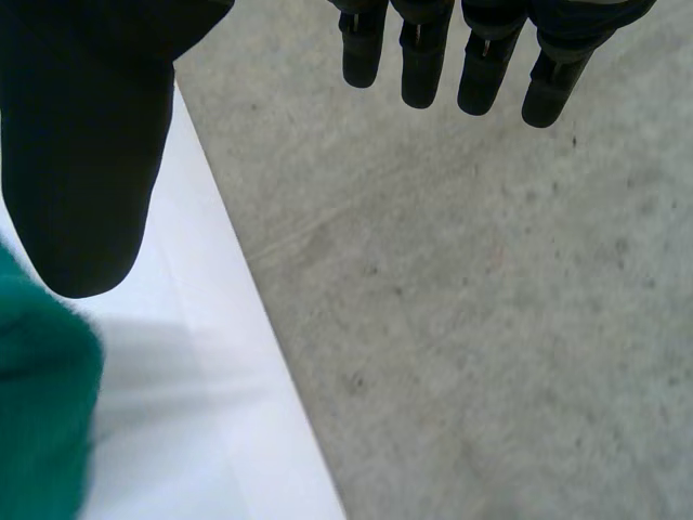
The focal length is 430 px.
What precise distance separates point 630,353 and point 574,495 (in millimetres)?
152

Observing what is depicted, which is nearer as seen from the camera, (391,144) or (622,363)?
(622,363)

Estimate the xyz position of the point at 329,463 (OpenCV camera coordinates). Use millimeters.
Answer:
(-15, 244, 502)

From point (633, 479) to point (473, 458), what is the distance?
0.486 ft

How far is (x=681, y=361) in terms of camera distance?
0.41m

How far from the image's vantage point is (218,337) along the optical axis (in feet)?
1.39

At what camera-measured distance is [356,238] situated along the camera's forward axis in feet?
1.78

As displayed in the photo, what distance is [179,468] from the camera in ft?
0.96

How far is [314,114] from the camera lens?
0.60m

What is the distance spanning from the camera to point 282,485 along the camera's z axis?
0.40 metres

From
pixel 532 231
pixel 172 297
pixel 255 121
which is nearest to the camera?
pixel 172 297

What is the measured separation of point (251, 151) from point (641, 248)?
19.75 inches

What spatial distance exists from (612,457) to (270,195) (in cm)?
49.8

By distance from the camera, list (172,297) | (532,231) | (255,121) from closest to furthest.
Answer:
(172,297)
(532,231)
(255,121)

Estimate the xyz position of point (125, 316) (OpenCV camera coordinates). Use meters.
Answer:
(-0.164, 0.045, 0.319)

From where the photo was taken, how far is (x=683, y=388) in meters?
0.41

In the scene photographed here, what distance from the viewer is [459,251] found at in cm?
50.0

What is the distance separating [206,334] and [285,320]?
15.8 cm

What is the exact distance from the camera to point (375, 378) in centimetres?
50.4

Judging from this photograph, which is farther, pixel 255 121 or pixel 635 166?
pixel 255 121

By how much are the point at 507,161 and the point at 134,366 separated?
44.0 cm

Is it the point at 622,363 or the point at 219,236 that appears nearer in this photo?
the point at 622,363

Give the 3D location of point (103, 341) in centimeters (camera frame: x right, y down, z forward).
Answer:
(-16.3, 5.8, 28.8)
